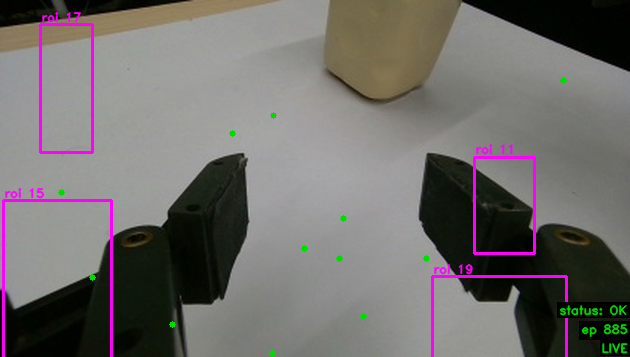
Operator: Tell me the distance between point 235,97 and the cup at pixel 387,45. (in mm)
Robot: 128
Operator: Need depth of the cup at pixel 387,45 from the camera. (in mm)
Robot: 244
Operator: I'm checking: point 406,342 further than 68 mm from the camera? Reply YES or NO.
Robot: YES
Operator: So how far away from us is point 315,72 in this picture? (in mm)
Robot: 311
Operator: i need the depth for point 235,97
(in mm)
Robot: 269
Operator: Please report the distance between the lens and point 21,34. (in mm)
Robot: 333
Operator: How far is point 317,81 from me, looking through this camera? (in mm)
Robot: 300
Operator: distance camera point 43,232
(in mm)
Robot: 170
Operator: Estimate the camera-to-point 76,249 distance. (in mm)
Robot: 166
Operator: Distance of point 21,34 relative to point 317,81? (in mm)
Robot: 314
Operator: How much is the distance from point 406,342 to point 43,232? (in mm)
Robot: 195
